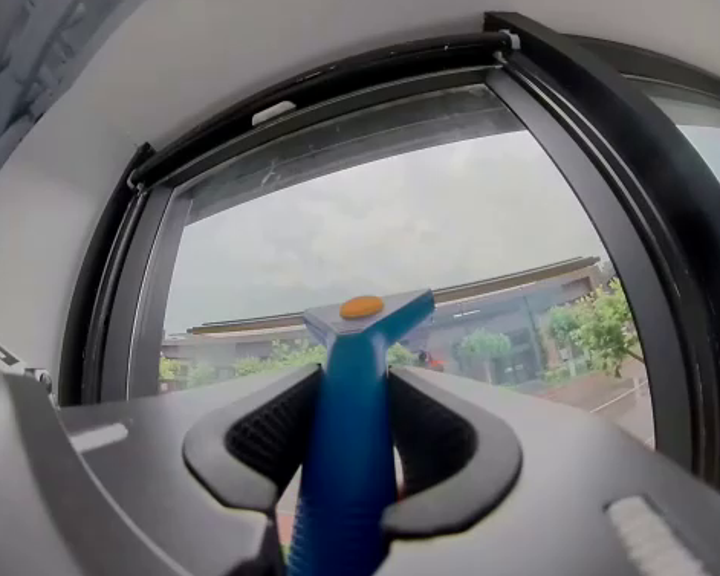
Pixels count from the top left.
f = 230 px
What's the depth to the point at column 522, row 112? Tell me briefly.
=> Close to 25.7 cm.
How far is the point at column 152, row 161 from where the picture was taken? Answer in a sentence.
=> Its depth is about 34.6 cm.
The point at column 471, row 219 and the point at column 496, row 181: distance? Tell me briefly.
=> approx 7.5 cm
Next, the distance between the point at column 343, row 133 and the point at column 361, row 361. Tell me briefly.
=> About 41.4 cm, straight-line.
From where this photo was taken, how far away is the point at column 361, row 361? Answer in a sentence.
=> The camera is 9.9 cm from the point at column 361, row 361.
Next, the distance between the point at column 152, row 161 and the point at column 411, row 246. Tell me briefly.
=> Straight line: 56.0 cm.
